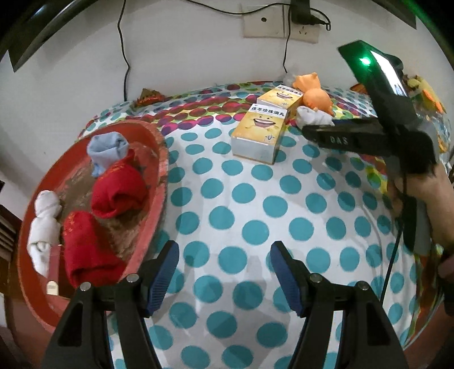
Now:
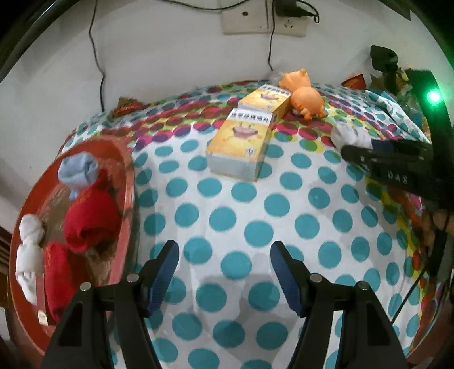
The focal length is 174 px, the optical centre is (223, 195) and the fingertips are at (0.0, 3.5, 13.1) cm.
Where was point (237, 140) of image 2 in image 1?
[258, 129]
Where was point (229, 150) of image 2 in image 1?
[250, 136]
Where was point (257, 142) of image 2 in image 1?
[274, 131]
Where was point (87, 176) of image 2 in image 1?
[118, 151]
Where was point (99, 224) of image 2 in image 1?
[130, 192]
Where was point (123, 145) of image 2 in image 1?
[153, 127]
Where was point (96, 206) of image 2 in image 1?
[127, 177]
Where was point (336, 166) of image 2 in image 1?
[342, 157]
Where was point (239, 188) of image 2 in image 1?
[258, 169]
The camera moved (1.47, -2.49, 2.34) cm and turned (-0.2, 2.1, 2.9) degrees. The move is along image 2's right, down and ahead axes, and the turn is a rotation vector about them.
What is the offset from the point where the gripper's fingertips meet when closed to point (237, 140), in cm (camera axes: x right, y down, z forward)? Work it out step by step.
Match in image 1: (258, 129)
Lens distortion: too large to triangulate
Depth by eye ≈ 16.3 cm
Right of the camera ≈ 1.4 cm
Down from the camera ≈ -5.3 cm
From the fingertips = (right, down, depth) - fingertips = (1.4, -5.3, 16.3) - (0.0, 3.5, 13.1) = (1.4, -8.8, 3.2) cm
Would the fingertips close on that exact spot? no
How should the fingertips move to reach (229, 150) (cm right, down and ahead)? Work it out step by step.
Match in image 1: (250, 136)
Lens distortion: too large to triangulate
Depth by eye ≈ 15.7 cm
Right of the camera = (x - centre x) × depth / focal length = (229 - 223) × 15.7 / 174 = 0.5 cm
Down from the camera = (y - centre y) × depth / focal length = (150 - 195) × 15.7 / 174 = -4.1 cm
From the fingertips = (right, down, depth) - fingertips = (0.5, -4.1, 15.7) - (0.0, 3.5, 13.1) = (0.5, -7.6, 2.6) cm
Would the fingertips close on that exact spot? no
